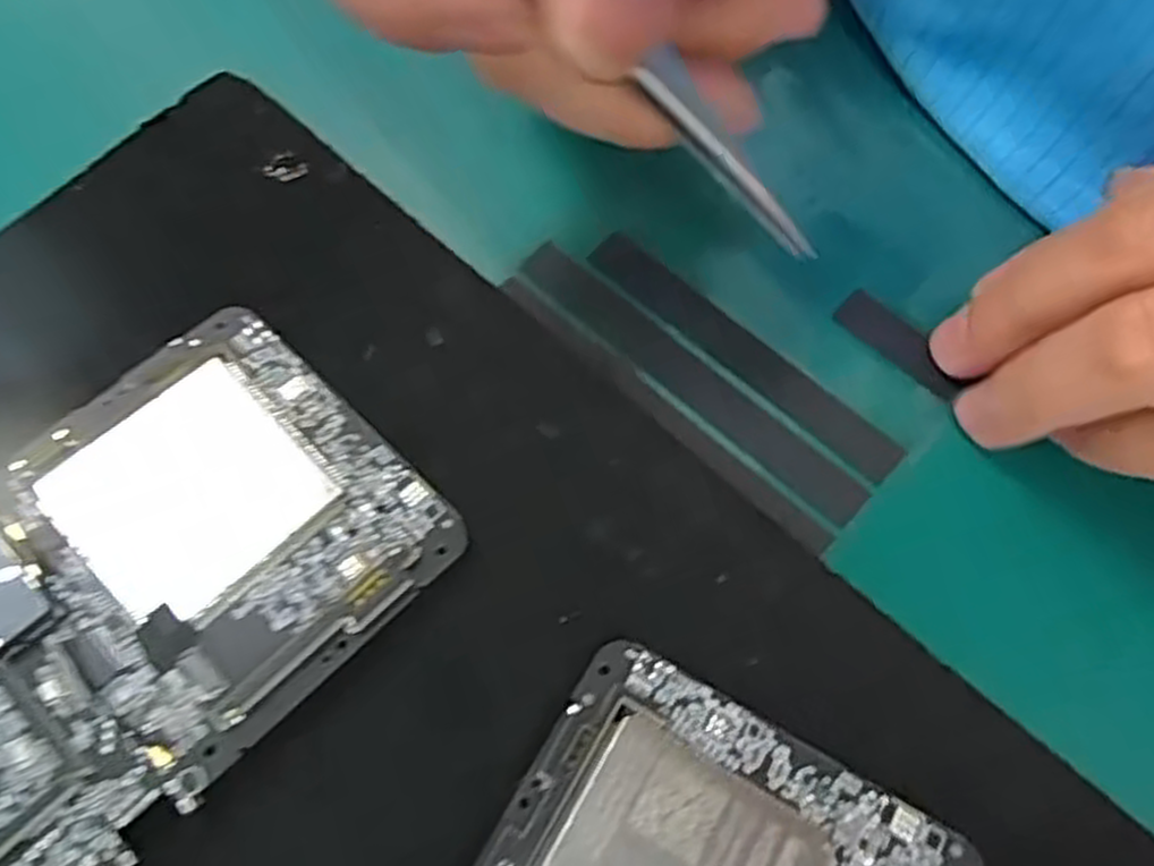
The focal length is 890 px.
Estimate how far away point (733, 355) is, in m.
0.19
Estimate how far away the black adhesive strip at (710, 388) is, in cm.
19.4
